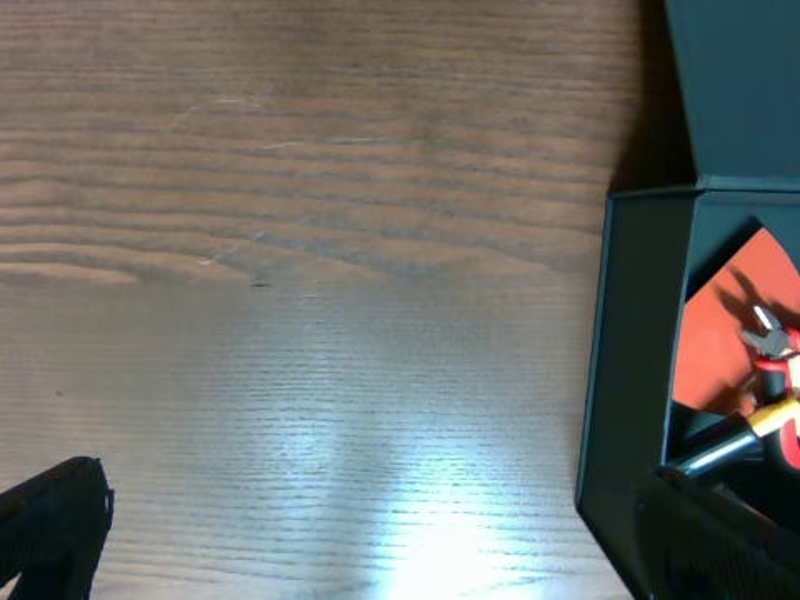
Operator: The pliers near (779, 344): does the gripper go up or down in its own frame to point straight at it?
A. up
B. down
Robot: B. down
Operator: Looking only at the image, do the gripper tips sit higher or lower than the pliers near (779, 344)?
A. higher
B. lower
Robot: B. lower
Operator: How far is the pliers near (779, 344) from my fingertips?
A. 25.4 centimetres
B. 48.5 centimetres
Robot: A. 25.4 centimetres
